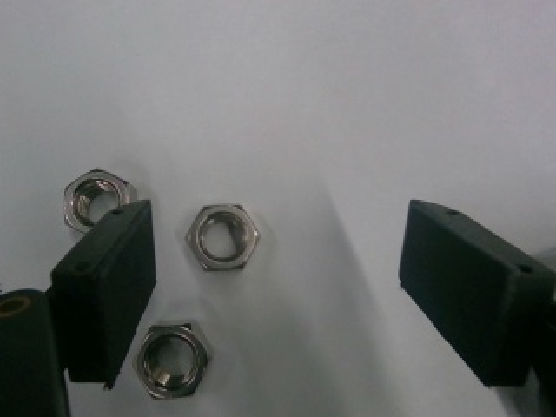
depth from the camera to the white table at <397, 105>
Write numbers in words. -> Six inches
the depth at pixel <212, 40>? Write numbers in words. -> Six inches
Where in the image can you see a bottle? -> Bottle not visible
